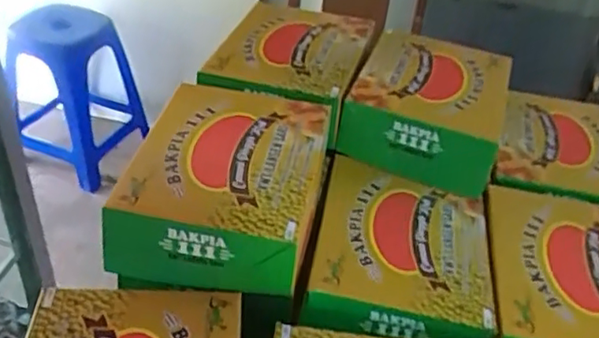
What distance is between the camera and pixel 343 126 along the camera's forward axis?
1.636 ft

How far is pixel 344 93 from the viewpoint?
0.493 m

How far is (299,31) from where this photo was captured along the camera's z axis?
0.579 metres

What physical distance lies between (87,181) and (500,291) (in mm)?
1577

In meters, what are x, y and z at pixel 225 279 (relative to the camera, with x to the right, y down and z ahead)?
(-0.048, 0.071, 0.394)

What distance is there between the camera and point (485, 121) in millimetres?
502

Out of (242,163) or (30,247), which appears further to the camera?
(30,247)

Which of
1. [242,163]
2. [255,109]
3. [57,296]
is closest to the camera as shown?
[57,296]

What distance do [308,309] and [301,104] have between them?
0.529 feet

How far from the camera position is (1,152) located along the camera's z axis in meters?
0.987

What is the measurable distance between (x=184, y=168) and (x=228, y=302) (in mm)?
93

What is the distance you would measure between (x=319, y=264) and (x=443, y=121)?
16.5cm

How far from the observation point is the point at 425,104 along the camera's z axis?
0.493 meters

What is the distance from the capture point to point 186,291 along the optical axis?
39.6cm

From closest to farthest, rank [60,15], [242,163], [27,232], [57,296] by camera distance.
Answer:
[57,296]
[242,163]
[27,232]
[60,15]

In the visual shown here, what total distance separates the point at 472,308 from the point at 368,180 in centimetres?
13.6

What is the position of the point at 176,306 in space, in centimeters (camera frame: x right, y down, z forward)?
(-7.7, 8.6, 38.5)

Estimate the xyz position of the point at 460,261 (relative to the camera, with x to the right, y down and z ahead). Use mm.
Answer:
(113, 65, 430)

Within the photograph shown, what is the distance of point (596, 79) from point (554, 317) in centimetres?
108.4

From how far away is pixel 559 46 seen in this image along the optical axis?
147.7 centimetres

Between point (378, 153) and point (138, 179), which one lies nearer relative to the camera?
point (138, 179)

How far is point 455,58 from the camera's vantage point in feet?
1.791

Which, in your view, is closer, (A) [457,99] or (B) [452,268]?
(B) [452,268]
